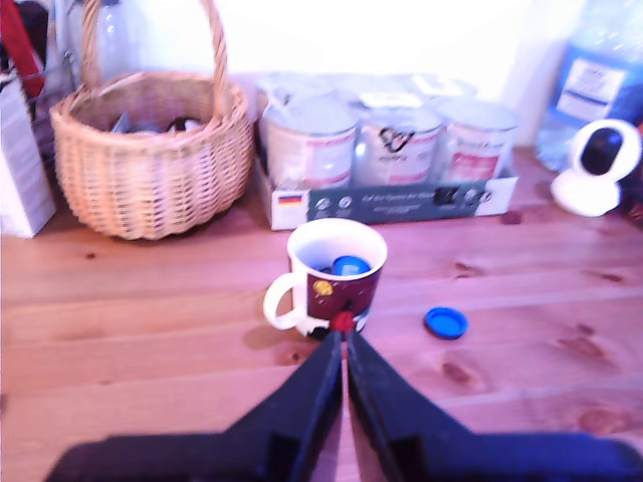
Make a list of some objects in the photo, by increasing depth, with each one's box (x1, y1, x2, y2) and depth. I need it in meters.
white and maroon mug: [263, 219, 388, 338]; 0.359 m
blue bottle cap: [333, 256, 371, 276]; 0.374 m
blue bottle cap: [425, 307, 468, 339]; 0.420 m
wicker basket: [51, 0, 253, 239]; 0.438 m
white can: [264, 95, 357, 189]; 0.469 m
white can: [354, 107, 441, 186]; 0.504 m
cardboard tray: [254, 158, 518, 231]; 0.507 m
white can: [431, 99, 517, 182]; 0.524 m
white can: [256, 71, 334, 117]; 0.561 m
white security camera: [551, 119, 642, 217]; 0.577 m
clear plastic bottle: [68, 0, 137, 83]; 0.593 m
white can: [328, 73, 410, 104]; 0.594 m
white can: [402, 74, 477, 106]; 0.614 m
clear plastic bottle: [537, 0, 643, 172]; 0.637 m

